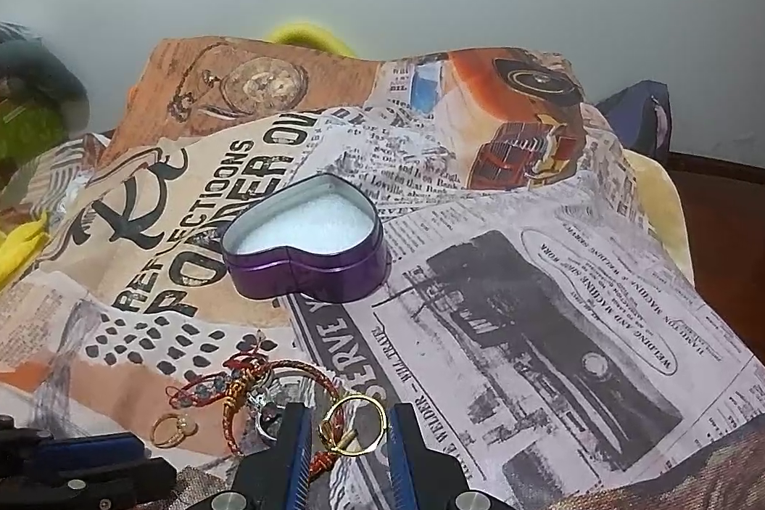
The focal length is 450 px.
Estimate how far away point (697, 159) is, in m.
1.322
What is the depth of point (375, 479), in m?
0.170
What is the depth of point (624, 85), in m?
1.197
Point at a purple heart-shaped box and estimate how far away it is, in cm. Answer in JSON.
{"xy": [313, 239], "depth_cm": 27.5}
